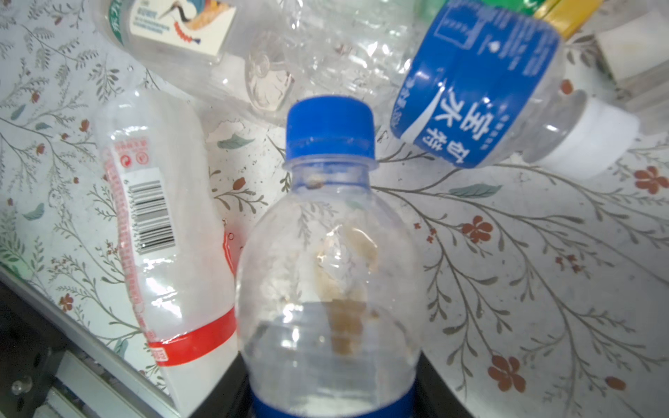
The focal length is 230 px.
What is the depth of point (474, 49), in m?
0.089
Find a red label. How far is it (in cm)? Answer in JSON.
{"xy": [175, 351], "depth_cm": 12.3}
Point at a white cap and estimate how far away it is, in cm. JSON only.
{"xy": [600, 138], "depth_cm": 9.2}
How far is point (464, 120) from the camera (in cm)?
9.7
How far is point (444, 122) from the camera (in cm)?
10.1
